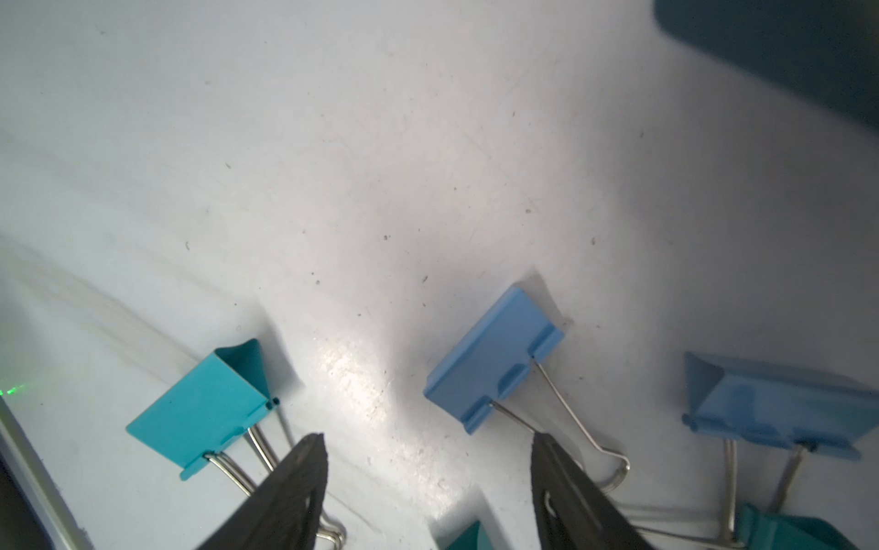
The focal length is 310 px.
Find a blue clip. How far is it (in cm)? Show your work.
Pixel: (218, 402)
Opposite edges: (184, 376), (236, 439)
Span in the image = √((236 − 184)² + (439 − 376)²) = 82 px
Physical span ≈ 3.1 cm
Distance from the camera = focal length × physical span / span in the image = 310 × 3.1 / 82 = 11.7 cm
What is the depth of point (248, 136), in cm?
14.0
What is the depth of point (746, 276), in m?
0.114
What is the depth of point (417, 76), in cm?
13.0
